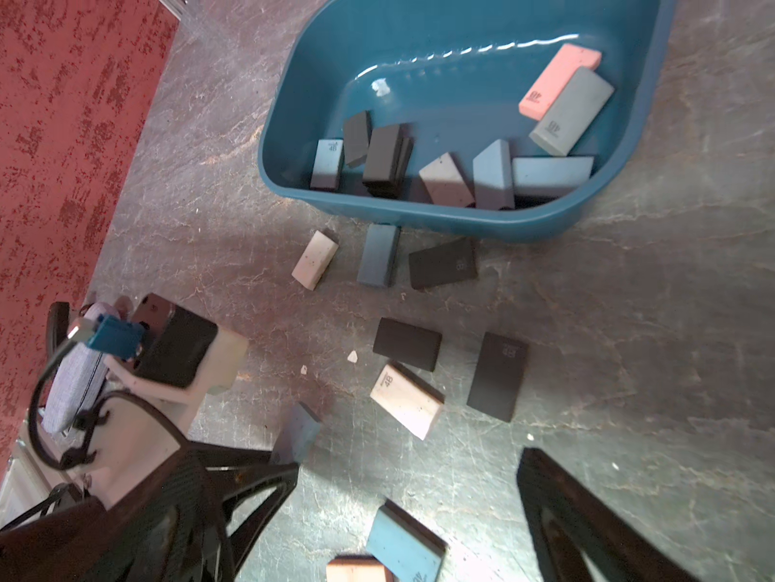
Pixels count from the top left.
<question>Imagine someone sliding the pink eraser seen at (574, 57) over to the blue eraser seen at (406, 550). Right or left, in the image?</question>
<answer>Left</answer>
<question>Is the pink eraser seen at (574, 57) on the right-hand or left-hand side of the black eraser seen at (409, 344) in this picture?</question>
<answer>Right</answer>
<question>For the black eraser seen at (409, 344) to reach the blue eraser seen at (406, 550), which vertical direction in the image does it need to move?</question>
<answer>Down</answer>
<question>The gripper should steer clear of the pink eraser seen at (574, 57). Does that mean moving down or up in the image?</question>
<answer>Down</answer>
